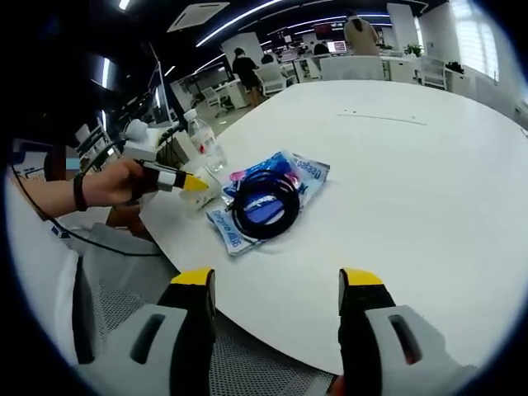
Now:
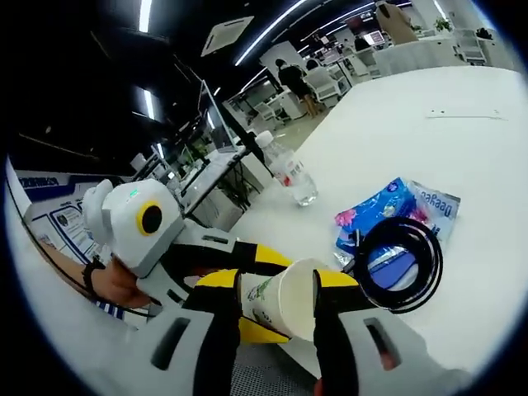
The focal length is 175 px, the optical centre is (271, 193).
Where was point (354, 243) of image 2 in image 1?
[236, 189]
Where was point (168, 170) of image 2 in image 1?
[109, 145]
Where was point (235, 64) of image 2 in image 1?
[196, 45]
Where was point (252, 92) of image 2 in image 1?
[203, 76]
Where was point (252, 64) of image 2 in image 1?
[212, 48]
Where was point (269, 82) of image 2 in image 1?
[223, 69]
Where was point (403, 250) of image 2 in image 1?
[273, 198]
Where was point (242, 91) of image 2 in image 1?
[195, 72]
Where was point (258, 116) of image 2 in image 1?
[204, 101]
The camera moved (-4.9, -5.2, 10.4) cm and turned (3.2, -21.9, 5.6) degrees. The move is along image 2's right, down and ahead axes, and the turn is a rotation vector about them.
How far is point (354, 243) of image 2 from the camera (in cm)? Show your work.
Same point in image 1: (236, 189)
Lens distortion: too large to triangulate
Depth ≈ 19.7 cm
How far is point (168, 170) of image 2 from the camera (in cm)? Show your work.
Same point in image 1: (109, 145)
Lens distortion: too large to triangulate
Depth ≈ 401.0 cm
